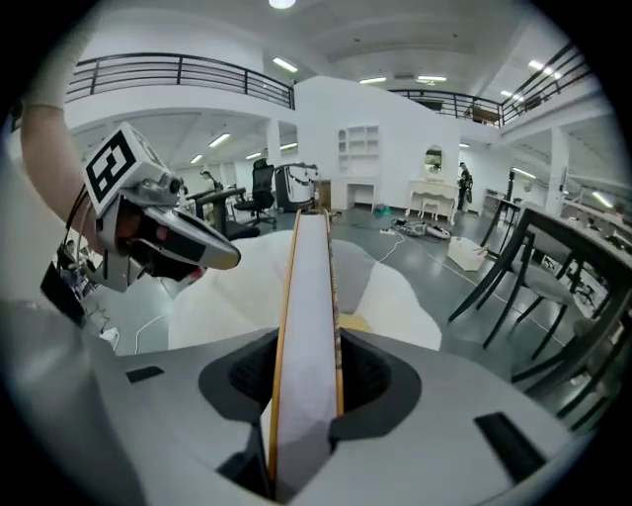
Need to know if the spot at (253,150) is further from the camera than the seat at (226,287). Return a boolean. true
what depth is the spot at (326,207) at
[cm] Roughly 355.4 cm from the viewpoint.
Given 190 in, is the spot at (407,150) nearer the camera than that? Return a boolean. true
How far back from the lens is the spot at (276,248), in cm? The depth is 56.7 cm.
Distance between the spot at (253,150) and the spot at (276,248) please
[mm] I'd say 7428 mm.
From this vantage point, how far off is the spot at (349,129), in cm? Approximately 273.3 cm.
